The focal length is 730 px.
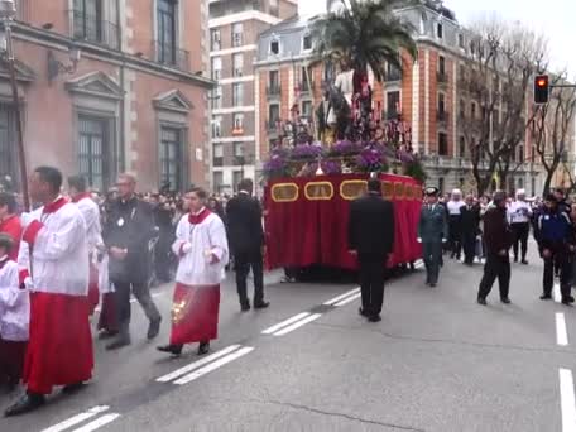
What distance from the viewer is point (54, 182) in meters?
6.00

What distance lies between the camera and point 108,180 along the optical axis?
2317 centimetres

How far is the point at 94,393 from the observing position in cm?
625

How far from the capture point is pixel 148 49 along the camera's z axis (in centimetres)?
2451

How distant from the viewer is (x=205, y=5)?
27794mm

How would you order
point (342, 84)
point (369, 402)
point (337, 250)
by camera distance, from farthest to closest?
point (342, 84), point (337, 250), point (369, 402)

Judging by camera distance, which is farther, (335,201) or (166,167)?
(166,167)

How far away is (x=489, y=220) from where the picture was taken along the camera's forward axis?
1111cm

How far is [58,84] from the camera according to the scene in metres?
20.4

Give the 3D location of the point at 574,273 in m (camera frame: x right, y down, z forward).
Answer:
(4.02, 0.81, 10.12)

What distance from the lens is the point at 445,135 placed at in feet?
185

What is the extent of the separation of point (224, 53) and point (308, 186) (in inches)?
2049

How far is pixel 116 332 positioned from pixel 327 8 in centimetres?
1912

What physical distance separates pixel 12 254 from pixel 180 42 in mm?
20779

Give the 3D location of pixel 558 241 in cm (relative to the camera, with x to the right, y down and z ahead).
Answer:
(432, 41, 1150)

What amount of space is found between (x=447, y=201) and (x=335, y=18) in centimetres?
951

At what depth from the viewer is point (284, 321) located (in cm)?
946

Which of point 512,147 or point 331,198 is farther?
point 512,147

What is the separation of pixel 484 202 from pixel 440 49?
30326 mm

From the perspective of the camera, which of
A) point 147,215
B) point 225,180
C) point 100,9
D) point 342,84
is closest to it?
point 147,215

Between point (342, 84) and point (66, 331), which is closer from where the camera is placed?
point (66, 331)

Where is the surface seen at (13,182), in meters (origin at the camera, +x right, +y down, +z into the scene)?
(-6.94, -0.85, 18.82)

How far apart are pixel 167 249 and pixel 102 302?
5660 mm
